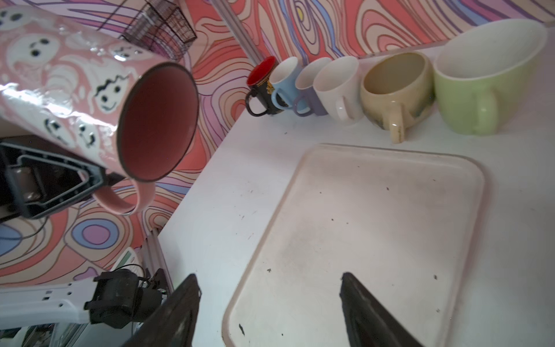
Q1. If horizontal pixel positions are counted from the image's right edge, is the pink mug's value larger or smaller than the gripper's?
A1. larger

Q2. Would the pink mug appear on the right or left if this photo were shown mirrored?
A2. right

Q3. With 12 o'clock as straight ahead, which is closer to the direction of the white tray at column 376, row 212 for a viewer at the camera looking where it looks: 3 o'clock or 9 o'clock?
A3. 3 o'clock

